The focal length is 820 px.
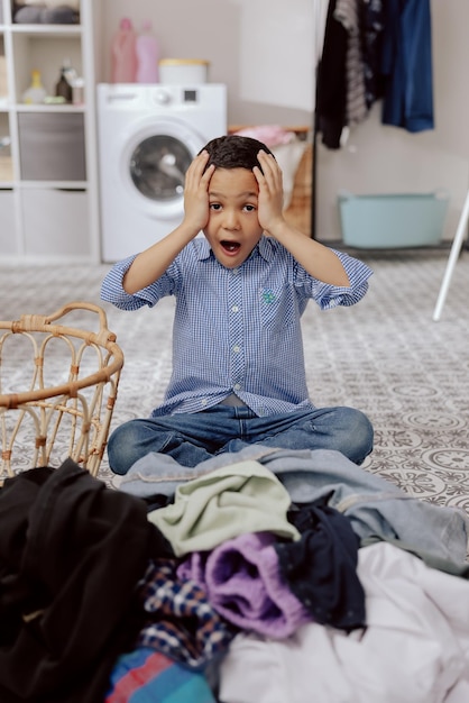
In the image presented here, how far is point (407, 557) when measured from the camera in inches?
34.1

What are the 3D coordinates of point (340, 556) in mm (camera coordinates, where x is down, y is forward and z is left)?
(206, 822, -107)

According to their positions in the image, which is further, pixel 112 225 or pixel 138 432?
pixel 112 225

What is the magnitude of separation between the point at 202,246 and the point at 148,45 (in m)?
2.97

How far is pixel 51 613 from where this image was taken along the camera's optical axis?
0.73 m

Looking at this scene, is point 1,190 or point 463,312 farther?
point 1,190

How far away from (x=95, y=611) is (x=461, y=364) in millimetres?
1673

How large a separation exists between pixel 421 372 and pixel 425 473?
0.70m

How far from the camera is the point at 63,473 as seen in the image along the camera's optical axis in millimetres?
836

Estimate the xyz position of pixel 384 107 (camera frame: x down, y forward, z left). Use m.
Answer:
(-1.22, 4.10, -0.75)

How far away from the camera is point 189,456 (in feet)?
3.88

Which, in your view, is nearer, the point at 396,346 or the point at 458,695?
the point at 458,695

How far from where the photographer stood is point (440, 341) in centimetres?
246

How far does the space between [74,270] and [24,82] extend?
100 cm

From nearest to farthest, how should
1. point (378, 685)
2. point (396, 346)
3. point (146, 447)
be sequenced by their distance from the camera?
point (378, 685), point (146, 447), point (396, 346)

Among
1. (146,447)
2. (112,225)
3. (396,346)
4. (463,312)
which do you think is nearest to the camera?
(146,447)

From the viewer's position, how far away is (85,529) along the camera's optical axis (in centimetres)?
77

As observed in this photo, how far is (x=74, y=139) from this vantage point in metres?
3.83

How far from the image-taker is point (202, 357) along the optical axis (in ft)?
4.13

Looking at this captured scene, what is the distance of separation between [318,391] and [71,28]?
2.54 metres

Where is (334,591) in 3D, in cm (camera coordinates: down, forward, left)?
(23, 79, -10)

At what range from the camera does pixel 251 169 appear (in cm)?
118

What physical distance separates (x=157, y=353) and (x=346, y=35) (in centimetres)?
223
